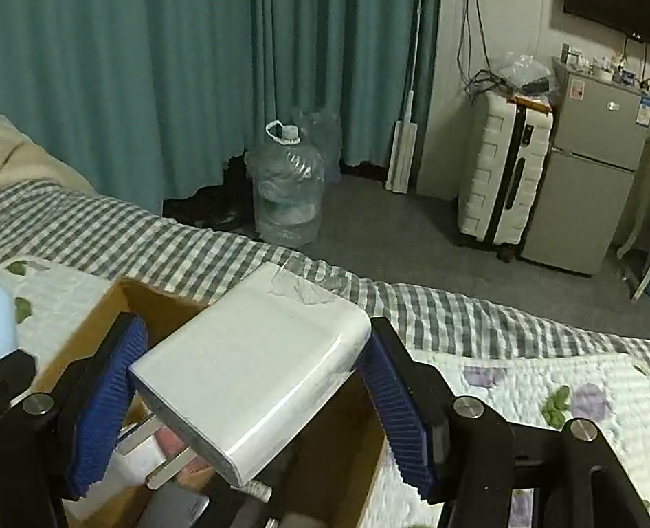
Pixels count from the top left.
Looking at the suitcase seen at [502, 176] and the white charger seen at [255, 368], what sits nearer the lens is the white charger.
Looking at point [574, 349] and point [42, 142], what sits nearer the lens is point [574, 349].
Looking at point [545, 420] and point [442, 222], what sits nearer the lens is point [545, 420].
